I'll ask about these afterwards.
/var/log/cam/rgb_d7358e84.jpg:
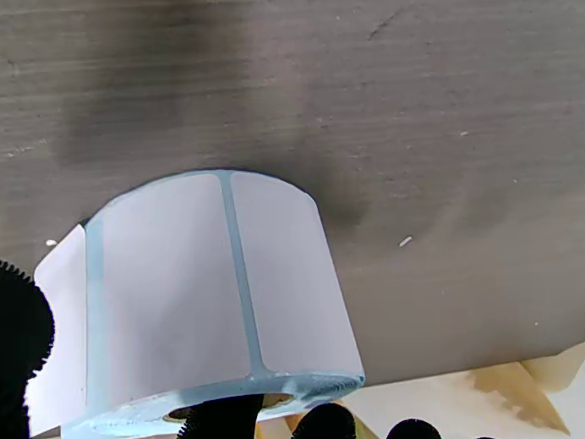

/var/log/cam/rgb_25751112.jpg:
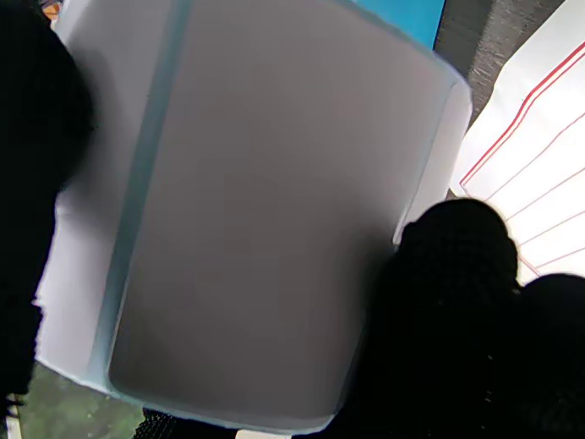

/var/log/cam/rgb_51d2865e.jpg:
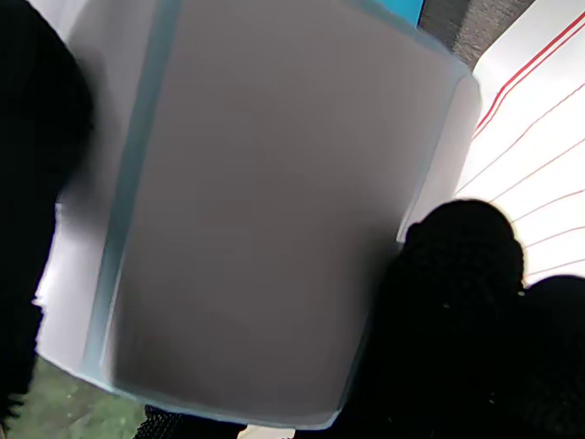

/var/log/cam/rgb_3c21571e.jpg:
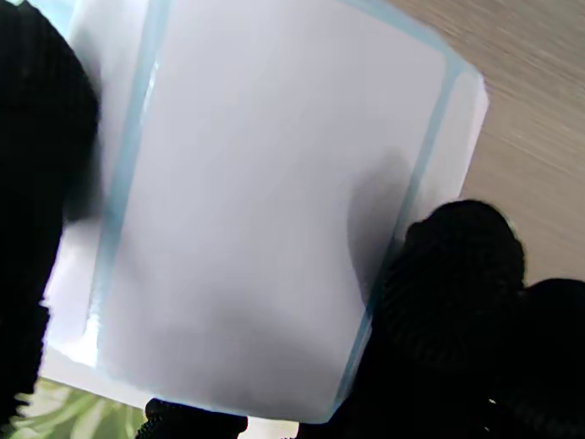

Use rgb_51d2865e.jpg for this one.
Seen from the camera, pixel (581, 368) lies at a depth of 76 mm.
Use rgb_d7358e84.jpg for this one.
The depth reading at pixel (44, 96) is 98 mm.
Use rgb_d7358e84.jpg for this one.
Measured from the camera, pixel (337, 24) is 97 mm away.
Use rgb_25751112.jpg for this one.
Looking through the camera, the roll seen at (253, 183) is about 85 mm away.
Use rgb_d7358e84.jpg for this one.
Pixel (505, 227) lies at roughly 208 mm from the camera.
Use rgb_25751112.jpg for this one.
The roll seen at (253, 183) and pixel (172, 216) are 16 mm apart.
